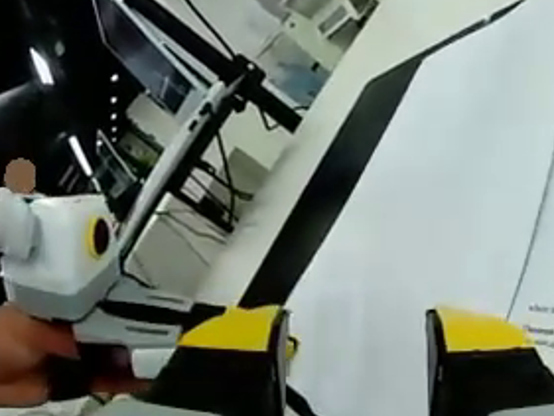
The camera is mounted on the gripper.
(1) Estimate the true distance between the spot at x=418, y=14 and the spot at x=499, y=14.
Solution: 198 millimetres
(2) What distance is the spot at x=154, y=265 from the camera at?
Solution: 1717 millimetres
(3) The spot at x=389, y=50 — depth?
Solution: 462 millimetres
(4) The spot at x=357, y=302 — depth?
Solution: 219 millimetres
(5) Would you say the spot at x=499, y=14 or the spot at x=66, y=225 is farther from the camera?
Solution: The spot at x=499, y=14
